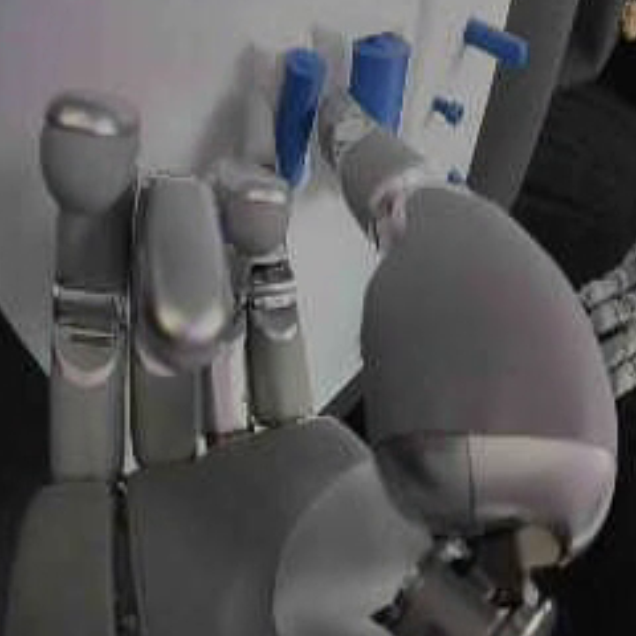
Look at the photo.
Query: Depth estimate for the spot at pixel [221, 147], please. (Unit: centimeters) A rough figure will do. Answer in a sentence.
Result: The spot at pixel [221, 147] has a depth from the camera of 13 cm.
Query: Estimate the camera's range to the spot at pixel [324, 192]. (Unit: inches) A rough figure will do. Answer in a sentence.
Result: The spot at pixel [324, 192] has a depth from the camera of 7 in.
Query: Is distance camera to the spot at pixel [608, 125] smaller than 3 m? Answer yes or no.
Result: yes
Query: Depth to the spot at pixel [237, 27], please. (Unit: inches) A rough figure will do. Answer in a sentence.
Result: The estimated depth of the spot at pixel [237, 27] from the camera is 4 in.
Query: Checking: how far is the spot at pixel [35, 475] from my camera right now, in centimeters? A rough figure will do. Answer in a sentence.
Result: The distance between the lens and the spot at pixel [35, 475] is 15 cm.
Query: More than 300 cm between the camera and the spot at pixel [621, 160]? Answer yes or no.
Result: no
